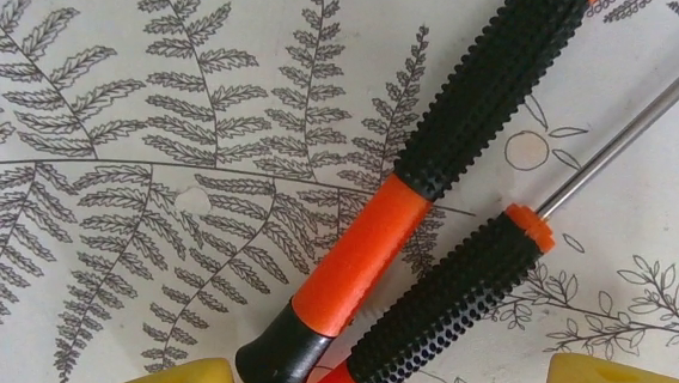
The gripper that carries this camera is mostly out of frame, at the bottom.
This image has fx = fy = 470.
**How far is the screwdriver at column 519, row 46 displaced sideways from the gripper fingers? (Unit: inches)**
0.8 inches right, approximately.

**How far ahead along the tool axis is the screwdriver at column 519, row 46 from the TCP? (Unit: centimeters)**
Something like 1.1 centimeters.

